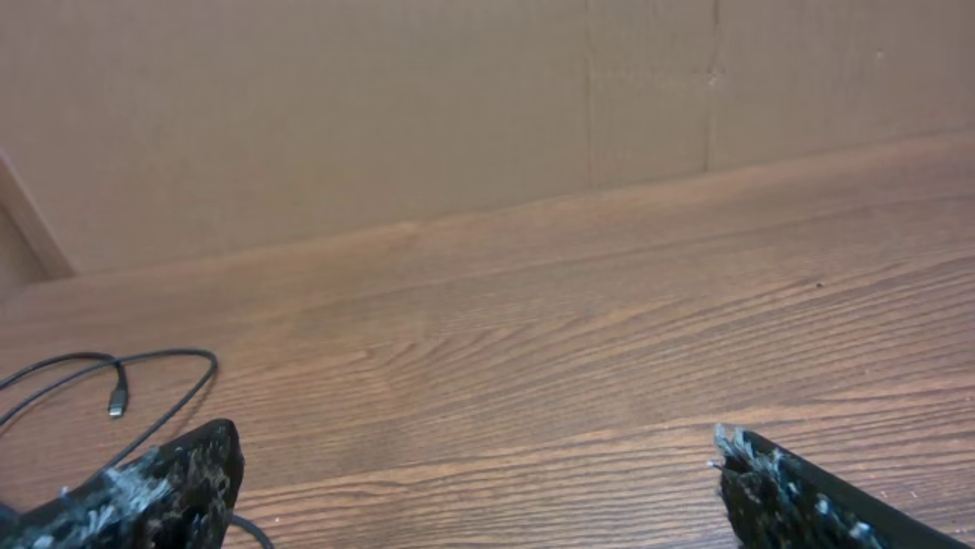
Measured from the fingertips, the plug near (116, 400) is 0.427 meters away.
